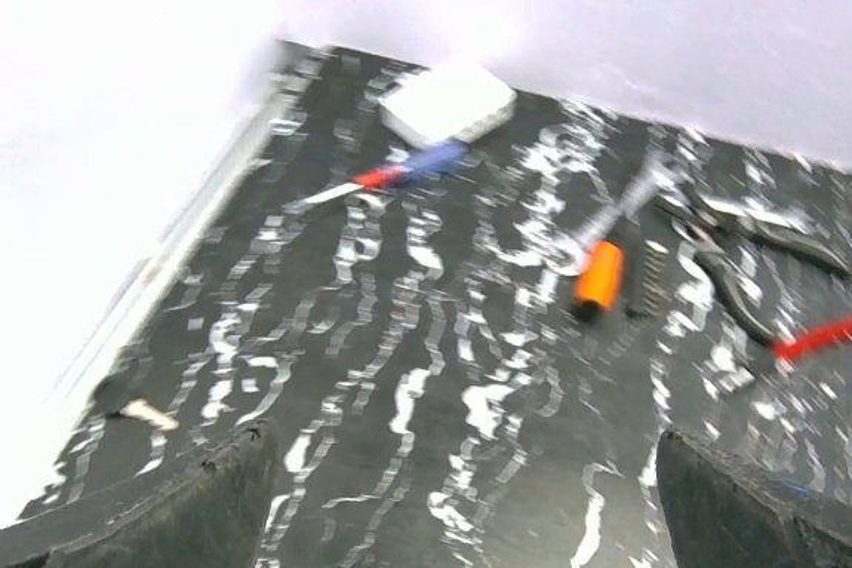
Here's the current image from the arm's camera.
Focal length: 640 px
Query: What lateral correction lines the TCP up with the key at pixel (117, 399)? [cm]
Result: Should be 24.2 cm to the left.
Query: In gripper-forward terms, how far away is the key at pixel (117, 399) from the tips? [cm]
Result: 17.7 cm in the pointing direction.
